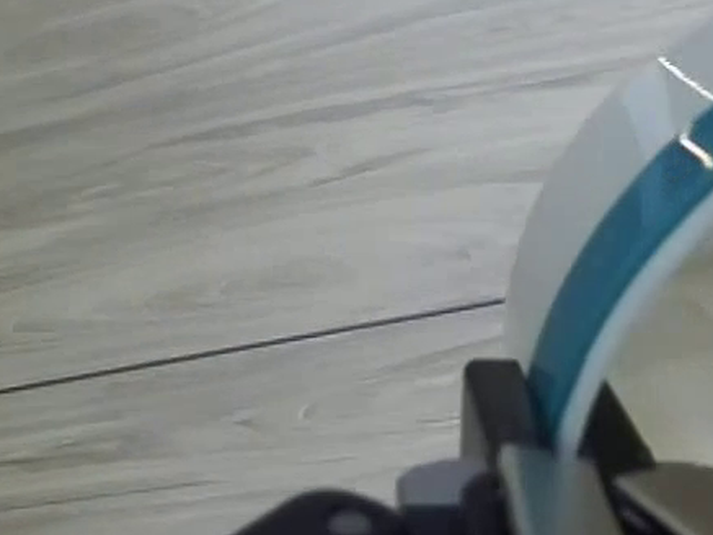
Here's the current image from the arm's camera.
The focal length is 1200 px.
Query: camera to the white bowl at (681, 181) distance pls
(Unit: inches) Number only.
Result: 5.1
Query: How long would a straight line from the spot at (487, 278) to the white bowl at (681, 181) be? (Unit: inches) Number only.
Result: 51.6
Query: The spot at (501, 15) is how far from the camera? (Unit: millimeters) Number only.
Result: 1356
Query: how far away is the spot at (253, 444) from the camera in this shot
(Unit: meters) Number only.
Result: 1.534
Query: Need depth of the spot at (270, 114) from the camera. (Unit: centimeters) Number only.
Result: 141.8
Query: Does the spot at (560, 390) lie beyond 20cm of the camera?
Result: no
